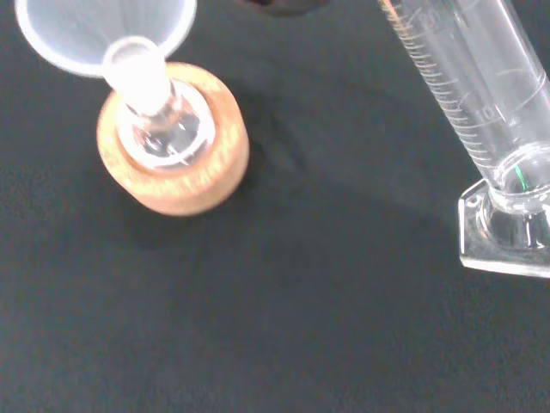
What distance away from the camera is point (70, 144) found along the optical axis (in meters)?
0.320

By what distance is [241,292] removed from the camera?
0.288 m

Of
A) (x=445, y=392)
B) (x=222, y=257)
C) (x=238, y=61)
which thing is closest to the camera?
(x=445, y=392)

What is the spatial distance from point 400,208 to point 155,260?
0.141 m

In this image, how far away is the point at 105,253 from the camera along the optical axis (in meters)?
0.299

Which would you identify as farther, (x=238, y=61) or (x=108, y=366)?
(x=238, y=61)

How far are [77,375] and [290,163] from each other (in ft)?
0.538

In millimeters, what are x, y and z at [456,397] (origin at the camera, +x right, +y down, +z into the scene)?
(90, 95, 265)

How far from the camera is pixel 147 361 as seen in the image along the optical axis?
280mm

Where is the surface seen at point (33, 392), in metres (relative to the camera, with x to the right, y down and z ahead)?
(-0.129, 0.098, 0.279)

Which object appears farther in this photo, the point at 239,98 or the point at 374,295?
the point at 239,98

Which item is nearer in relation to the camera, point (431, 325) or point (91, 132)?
point (431, 325)

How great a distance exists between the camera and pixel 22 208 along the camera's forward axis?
0.310m

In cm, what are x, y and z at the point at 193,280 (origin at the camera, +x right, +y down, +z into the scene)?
(-4.6, 4.0, 29.1)

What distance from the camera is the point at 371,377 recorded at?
0.270 meters

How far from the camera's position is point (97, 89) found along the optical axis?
33.1 cm

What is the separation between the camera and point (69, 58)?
195 mm

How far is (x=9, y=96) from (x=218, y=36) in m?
0.137

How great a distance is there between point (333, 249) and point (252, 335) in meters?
0.064

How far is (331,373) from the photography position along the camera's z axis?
27.2 cm

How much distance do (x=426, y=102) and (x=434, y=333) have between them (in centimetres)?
13.4

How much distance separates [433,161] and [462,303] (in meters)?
0.081

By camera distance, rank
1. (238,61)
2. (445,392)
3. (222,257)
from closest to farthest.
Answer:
(445,392) → (222,257) → (238,61)
